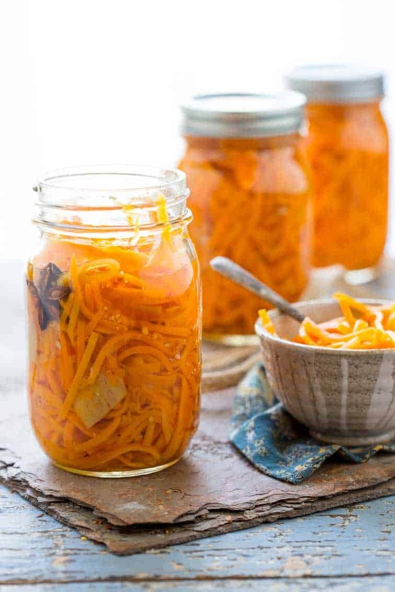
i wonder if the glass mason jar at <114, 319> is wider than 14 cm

No.

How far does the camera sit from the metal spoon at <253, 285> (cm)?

68.4 cm.

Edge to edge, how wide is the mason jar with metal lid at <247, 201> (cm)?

6.8 cm.

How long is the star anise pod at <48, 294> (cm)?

2.9 cm.

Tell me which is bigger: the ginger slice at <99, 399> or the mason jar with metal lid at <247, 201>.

The mason jar with metal lid.

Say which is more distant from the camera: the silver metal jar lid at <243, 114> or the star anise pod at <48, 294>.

The silver metal jar lid.

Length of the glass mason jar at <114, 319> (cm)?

13.6 cm.

